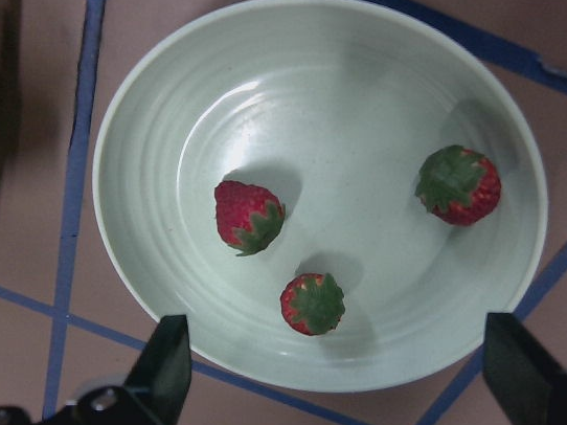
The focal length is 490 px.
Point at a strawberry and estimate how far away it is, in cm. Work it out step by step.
Pixel: (457, 188)
Edges: (422, 167), (496, 204)
Size in the image = sqrt((496 - 422)**2 + (204 - 167)**2) = 83 px
Physical size ~ 3.2 cm
Depth = focal length * physical size / size in the image = 490 * 3.2 / 83 = 18.9 cm
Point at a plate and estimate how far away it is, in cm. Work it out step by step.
Pixel: (318, 99)
Edges: (93, 193), (545, 193)
Size in the image = 545 - 93 = 452 px
Physical size ~ 18.8 cm
Depth = focal length * physical size / size in the image = 490 * 18.8 / 452 = 20.4 cm
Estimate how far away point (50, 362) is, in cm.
33.2
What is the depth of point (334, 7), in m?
0.168
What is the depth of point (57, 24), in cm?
21.1
